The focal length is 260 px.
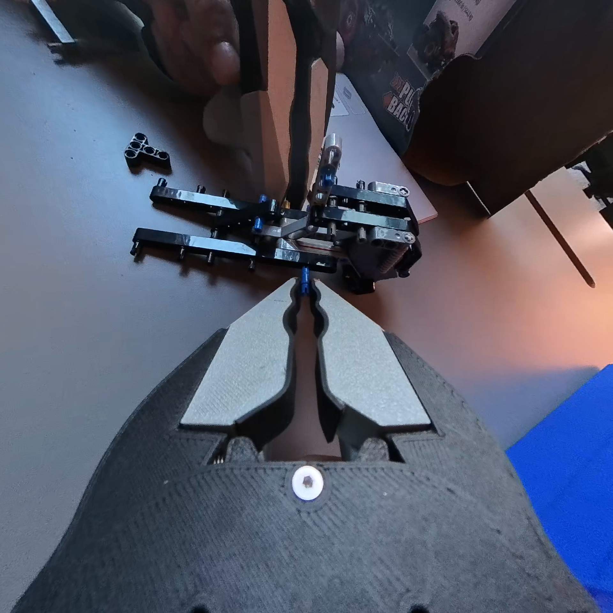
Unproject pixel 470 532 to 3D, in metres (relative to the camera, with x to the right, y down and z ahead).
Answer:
(0.028, 0.038, 0.044)

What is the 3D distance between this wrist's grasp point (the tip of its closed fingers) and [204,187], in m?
0.095

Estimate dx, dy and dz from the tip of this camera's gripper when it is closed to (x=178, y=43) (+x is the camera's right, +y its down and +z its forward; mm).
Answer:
(-76, -144, 1)

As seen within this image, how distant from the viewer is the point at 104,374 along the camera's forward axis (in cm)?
12.4

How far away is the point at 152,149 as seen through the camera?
0.167 metres

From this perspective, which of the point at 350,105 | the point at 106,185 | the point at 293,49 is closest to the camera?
the point at 293,49

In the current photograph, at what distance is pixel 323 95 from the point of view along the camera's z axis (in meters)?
0.170

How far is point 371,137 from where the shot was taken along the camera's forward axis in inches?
10.37

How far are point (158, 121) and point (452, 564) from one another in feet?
0.851

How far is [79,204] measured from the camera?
147 mm

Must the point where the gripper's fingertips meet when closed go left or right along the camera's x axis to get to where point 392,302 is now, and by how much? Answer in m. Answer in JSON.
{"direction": "right", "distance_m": 0.067}

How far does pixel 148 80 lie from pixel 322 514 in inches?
11.10

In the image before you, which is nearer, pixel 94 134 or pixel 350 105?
pixel 94 134

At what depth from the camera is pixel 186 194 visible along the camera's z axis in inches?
6.28

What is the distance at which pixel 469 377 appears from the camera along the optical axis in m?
0.200

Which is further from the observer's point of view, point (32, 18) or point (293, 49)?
point (32, 18)

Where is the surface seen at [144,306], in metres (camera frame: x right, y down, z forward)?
(-0.088, 0.000, 0.140)

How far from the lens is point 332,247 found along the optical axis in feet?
0.520

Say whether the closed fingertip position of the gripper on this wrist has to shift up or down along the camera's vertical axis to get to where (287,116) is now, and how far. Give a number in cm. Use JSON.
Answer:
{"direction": "up", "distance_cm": 9.0}

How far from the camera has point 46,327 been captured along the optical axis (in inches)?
4.81

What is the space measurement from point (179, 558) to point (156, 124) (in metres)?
0.237

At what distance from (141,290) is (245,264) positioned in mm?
60

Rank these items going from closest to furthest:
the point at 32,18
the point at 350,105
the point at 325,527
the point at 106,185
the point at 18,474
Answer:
the point at 325,527, the point at 18,474, the point at 106,185, the point at 32,18, the point at 350,105

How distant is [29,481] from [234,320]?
0.345 ft

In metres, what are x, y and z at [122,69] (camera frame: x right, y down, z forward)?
(-0.135, -0.175, 0.189)

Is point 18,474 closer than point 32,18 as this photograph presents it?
Yes

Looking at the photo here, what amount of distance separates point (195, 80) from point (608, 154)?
195.6cm
